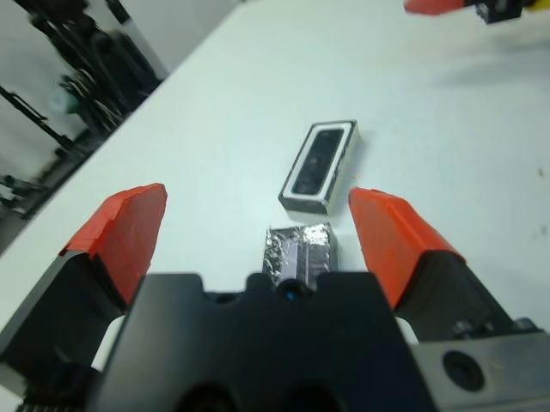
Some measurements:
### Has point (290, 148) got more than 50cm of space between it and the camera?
No.

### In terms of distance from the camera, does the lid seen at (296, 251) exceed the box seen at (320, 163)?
No.

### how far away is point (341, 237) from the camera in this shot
21.2cm.

